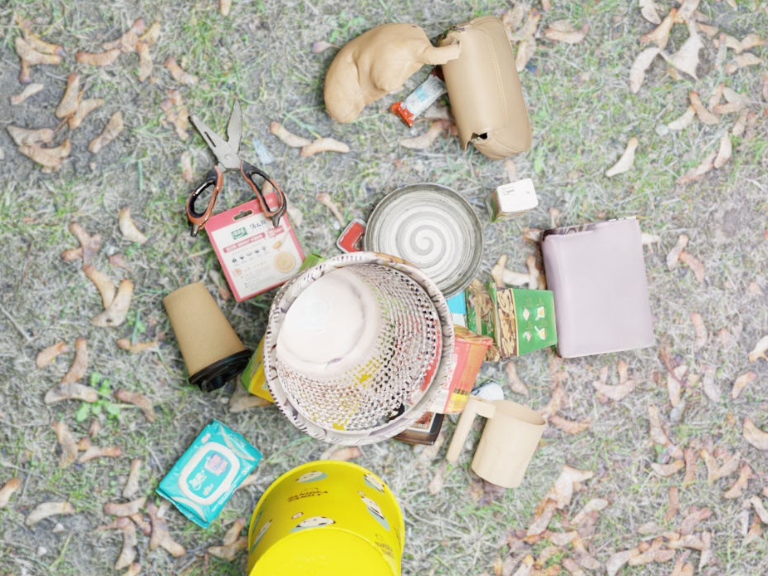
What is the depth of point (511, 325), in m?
1.07
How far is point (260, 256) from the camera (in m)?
1.08
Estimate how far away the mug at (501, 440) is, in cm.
111.8
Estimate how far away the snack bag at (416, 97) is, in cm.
114.8
